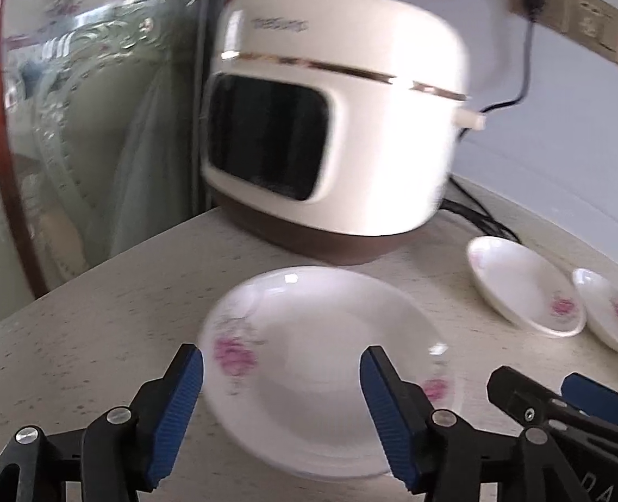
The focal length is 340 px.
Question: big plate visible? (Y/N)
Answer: Y.

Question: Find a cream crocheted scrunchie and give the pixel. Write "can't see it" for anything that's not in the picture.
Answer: can't see it

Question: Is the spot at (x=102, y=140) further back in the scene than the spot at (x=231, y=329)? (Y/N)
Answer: Y.

